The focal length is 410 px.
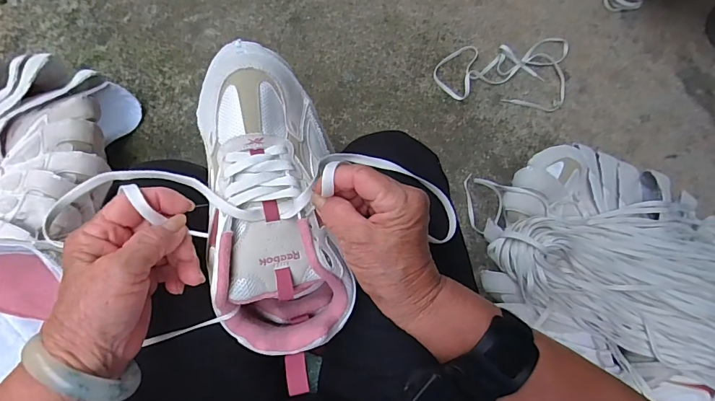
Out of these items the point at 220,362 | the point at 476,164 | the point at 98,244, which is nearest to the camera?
the point at 98,244

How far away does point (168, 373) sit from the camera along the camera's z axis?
0.336 meters

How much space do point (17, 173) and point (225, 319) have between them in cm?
57.9

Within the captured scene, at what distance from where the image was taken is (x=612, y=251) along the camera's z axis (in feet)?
2.062

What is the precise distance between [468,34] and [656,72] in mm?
405

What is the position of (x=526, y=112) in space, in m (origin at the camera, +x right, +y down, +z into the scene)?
(0.349, -0.181, 0.837)

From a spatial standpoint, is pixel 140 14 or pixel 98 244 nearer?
pixel 98 244

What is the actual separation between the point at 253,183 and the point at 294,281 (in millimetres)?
81

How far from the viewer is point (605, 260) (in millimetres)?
622

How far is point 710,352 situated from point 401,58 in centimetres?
73.0

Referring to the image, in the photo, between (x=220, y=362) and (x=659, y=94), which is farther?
(x=659, y=94)

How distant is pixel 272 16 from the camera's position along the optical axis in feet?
2.859

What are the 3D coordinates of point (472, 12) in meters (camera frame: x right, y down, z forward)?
(0.247, -0.404, 0.873)

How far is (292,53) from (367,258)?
70.5 centimetres

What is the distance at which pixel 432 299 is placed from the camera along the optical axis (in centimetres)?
26.2

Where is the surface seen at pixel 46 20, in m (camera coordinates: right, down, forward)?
(-0.662, -0.384, 0.865)

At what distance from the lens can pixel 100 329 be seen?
0.765 feet

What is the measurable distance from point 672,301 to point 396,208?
596mm

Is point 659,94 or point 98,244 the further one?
point 659,94

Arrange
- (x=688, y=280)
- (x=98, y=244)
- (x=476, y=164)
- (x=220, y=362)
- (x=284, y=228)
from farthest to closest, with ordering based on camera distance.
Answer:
1. (x=476, y=164)
2. (x=688, y=280)
3. (x=220, y=362)
4. (x=284, y=228)
5. (x=98, y=244)

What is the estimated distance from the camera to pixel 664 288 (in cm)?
62.1

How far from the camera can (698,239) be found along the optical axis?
0.686m

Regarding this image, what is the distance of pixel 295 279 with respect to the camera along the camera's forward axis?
1.015ft
